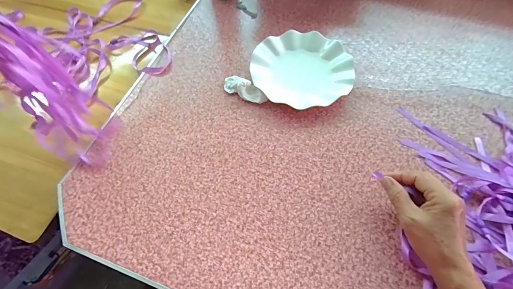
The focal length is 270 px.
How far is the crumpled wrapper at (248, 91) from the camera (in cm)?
48.6
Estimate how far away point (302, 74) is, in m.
0.490
